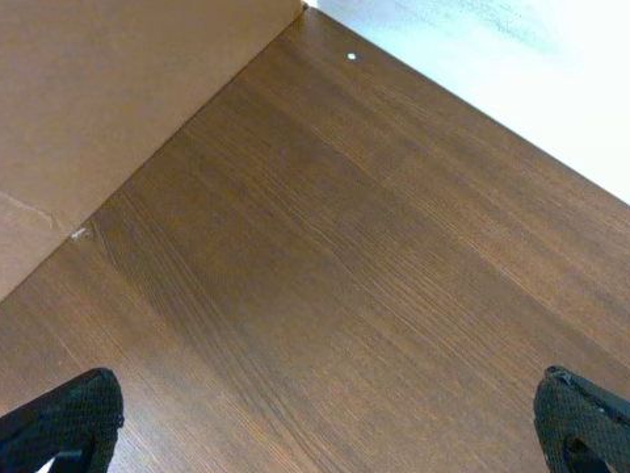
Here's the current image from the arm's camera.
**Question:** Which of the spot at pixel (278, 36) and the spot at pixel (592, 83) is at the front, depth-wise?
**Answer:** the spot at pixel (592, 83)

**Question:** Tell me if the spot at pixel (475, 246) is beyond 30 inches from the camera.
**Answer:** no

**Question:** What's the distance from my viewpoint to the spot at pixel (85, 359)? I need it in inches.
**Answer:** about 18.9 inches

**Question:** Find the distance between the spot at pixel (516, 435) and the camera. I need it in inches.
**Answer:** about 15.4 inches

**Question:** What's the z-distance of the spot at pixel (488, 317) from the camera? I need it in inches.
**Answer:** about 16.9 inches

